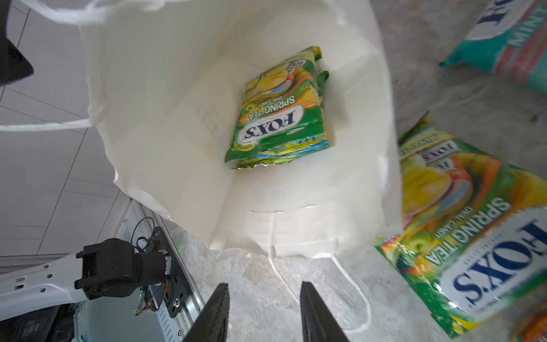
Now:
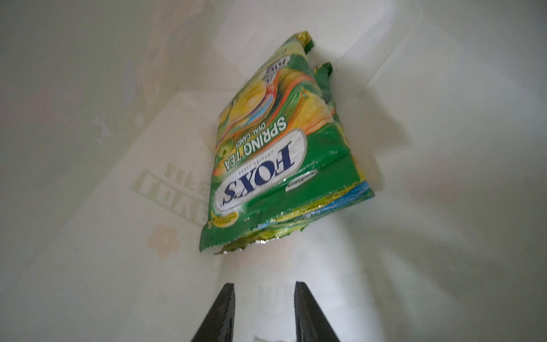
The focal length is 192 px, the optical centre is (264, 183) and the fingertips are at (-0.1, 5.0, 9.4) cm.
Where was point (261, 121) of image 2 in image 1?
[279, 94]
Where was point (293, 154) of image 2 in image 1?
[294, 117]
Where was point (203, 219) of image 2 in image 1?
[227, 146]
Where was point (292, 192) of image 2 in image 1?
[290, 136]
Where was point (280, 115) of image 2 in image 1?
[292, 94]
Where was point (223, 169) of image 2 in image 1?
[247, 118]
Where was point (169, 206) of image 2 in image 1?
[211, 131]
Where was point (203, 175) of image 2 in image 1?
[230, 120]
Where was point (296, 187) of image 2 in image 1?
[292, 133]
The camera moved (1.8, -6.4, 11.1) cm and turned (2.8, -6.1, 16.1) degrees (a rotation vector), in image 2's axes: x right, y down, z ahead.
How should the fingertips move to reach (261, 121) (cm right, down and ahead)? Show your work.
Match in image 1: (279, 94)
Lens distortion: small, but non-square pixels can throw off triangulation
Estimated depth: about 16.8 cm
Right of the camera: about -0.3 cm
Down from the camera: about -5.1 cm
From the fingertips = (right, down, depth) - fingertips = (-0.3, -5.1, 16.8) - (-0.1, 5.0, 9.4) = (-0.2, -10.1, 7.4) cm
Between the fingers? no
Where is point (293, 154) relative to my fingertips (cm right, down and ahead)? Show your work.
Match in image 1: (294, 117)
Lens distortion: small, but non-square pixels can throw off triangulation
Estimated depth: about 13.9 cm
Right of the camera: about 2.1 cm
Down from the camera: about -1.9 cm
From the fingertips = (right, down, depth) - fingertips = (2.1, -1.9, 13.9) - (-0.1, 5.0, 9.4) = (2.2, -6.9, 4.5) cm
Between the fingers? no
